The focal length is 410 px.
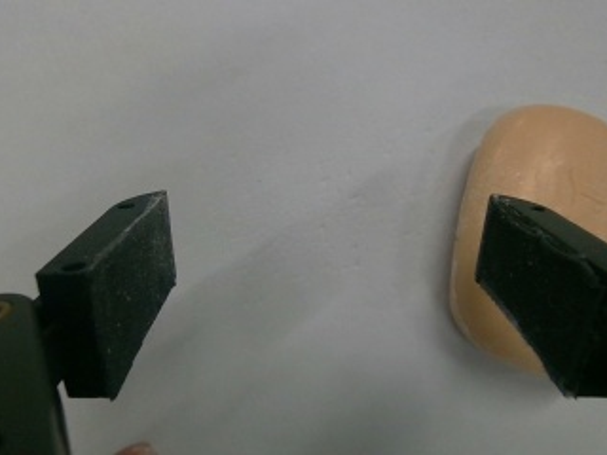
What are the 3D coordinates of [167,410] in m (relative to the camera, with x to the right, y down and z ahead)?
(-0.040, 0.054, 0.121)

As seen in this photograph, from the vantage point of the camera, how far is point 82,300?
6.7 centimetres

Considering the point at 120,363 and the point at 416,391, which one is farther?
the point at 416,391

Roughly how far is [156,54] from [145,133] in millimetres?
35

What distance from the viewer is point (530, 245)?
0.083 m

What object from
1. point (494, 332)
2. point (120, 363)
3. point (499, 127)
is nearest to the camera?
point (120, 363)

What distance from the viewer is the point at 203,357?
12.6 cm

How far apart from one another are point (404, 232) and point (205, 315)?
0.074 meters

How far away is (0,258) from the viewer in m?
0.129

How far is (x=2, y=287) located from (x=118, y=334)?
0.257 ft

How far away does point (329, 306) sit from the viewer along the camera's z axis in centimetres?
13.5

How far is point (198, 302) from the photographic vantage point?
0.431ft

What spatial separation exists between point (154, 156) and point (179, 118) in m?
0.017

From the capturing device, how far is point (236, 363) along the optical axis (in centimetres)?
12.7

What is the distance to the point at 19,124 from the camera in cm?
14.3

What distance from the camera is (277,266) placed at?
0.137 meters

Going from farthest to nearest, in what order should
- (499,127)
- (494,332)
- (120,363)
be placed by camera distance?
(499,127) → (494,332) → (120,363)

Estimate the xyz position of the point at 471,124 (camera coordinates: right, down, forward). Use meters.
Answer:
(0.066, -0.041, 0.162)

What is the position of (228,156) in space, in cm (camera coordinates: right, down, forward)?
(-2.7, -2.6, 14.8)

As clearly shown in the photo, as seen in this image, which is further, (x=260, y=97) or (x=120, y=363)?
(x=260, y=97)

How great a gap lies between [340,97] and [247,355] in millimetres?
101

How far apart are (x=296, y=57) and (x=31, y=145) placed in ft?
0.338

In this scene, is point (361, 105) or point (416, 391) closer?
point (416, 391)
